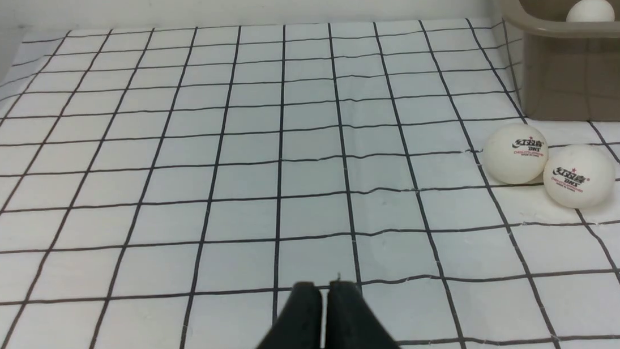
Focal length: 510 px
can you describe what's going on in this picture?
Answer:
a dark gripper is reaching in from the bottom over a pale surface marked with a grid of dark lines. over on the right there are a couple of round things with printed logos, next to a brownish container with another pale round thing in it. most of the surface is empty.
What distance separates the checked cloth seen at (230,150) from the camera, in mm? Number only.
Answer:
385
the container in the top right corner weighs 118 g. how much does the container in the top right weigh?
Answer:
it weighs 118 g.
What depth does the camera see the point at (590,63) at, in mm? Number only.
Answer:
352
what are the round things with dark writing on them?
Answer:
they look like table tennis balls with a printed logo.
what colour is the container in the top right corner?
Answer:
it's a greyish brown.
